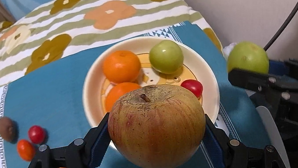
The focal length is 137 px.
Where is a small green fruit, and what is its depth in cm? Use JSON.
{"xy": [166, 56], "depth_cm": 19.7}
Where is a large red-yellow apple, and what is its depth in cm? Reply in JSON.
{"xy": [156, 126], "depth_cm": 7.4}
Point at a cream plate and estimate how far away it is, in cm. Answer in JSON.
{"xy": [211, 76], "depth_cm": 19.6}
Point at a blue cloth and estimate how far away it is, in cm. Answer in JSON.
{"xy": [48, 85], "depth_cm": 20.2}
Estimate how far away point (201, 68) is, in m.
0.22
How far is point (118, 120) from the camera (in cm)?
8.3
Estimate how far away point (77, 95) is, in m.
0.20
